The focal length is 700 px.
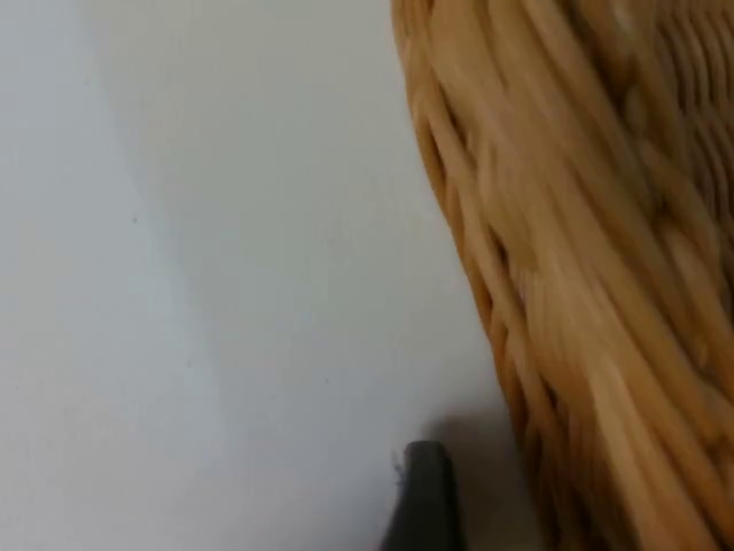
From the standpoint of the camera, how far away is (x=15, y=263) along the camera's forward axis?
0.116 metres

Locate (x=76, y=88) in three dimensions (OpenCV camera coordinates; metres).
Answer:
(-0.048, -0.032, 0.116)

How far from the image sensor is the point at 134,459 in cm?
11.7

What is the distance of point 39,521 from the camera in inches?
4.54

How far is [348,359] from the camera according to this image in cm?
12.3

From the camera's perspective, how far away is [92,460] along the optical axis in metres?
0.115

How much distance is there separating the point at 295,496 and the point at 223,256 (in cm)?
4.3

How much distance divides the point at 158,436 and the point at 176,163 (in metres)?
0.046

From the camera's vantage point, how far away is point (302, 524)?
0.401 ft

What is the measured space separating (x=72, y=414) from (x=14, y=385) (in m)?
0.011

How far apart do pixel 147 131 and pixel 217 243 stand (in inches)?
0.86

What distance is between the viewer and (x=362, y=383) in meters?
0.123

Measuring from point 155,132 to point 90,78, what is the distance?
1.3 centimetres

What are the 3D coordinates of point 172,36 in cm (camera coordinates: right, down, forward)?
(-3.4, -4.3, 12.0)

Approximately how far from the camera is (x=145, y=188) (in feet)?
0.386

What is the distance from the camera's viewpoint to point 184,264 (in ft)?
0.389

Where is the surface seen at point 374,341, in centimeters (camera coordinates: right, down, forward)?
(0.1, 0.9, 12.4)
